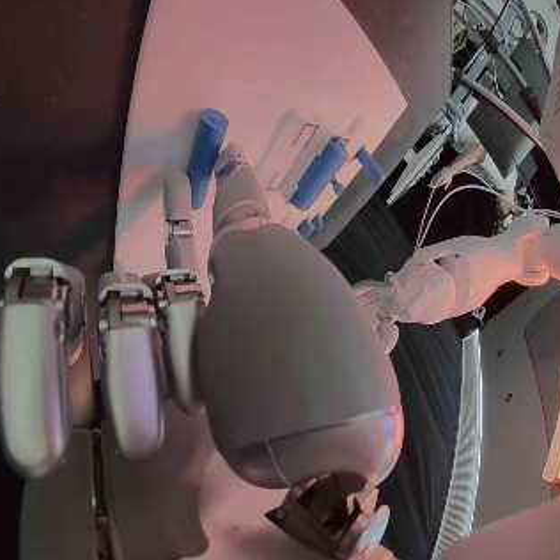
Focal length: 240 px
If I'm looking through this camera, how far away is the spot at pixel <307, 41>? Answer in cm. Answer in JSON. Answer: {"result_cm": 11.1}
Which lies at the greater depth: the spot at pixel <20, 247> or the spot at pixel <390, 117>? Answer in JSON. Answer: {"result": "spot at pixel <390, 117>"}
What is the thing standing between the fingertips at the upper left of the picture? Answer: It is a blue cylinder that looks like a peg.
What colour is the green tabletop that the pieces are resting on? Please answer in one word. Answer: Pink
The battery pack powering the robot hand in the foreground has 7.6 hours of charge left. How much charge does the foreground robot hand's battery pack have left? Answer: 7.6 hours
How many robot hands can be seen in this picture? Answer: Two robot hands
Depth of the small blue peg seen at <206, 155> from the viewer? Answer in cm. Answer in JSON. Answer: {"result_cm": 10.9}
